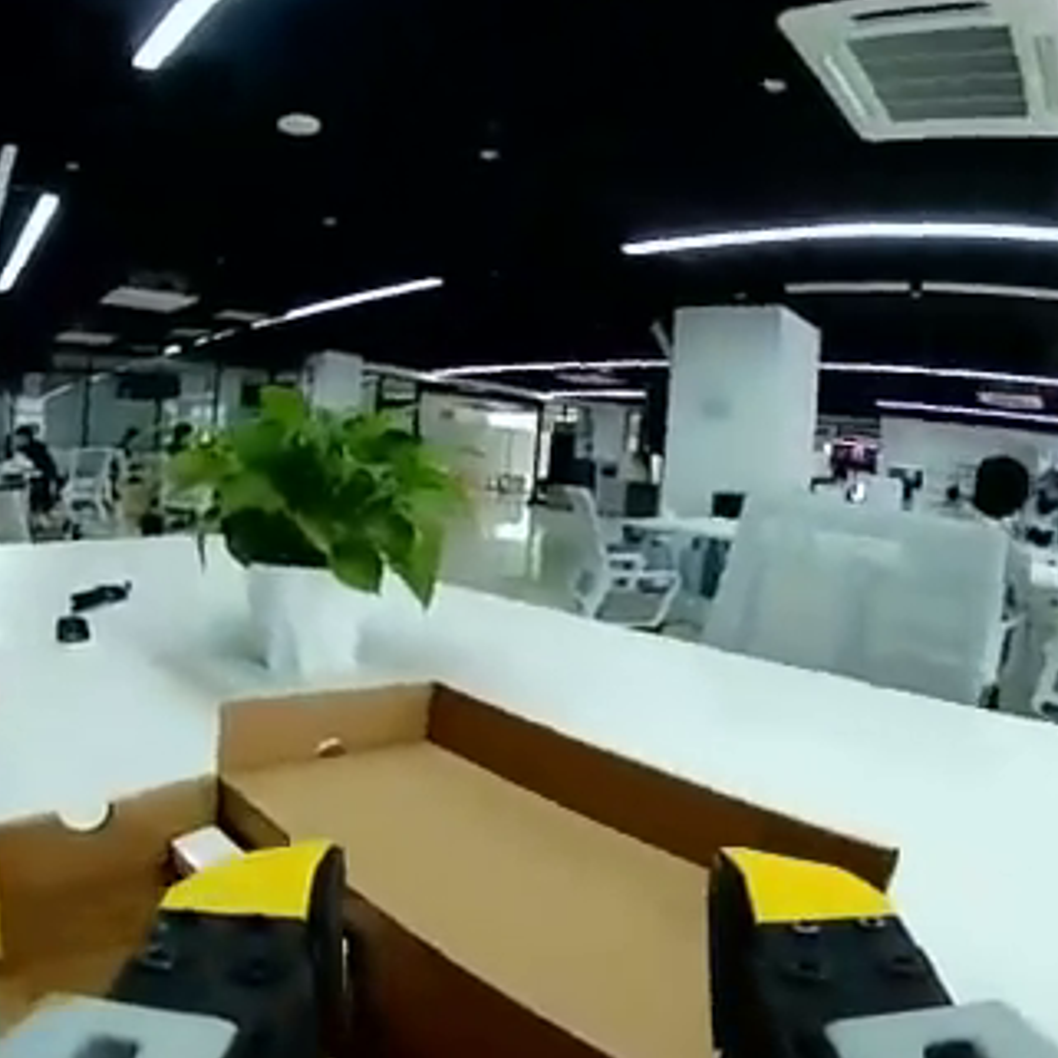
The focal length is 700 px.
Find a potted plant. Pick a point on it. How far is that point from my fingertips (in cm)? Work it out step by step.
Where the fingertips would meet: at (561, 828), depth ≈ 12.8 cm
Potted plant: at (327, 505), depth ≈ 72.6 cm
Forward = object depth − fingertip depth = 72.6 − 12.8 = 59.8 cm
Right of the fingertips ≈ -19.8 cm
Down from the fingertips ≈ -9.6 cm
Distance = √(forward² + right² + down²) = √(59.8² + (-19.8)² + (-9.6)²) = 63.7 cm
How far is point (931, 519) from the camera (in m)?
0.886
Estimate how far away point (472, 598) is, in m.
1.268
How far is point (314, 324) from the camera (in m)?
5.065
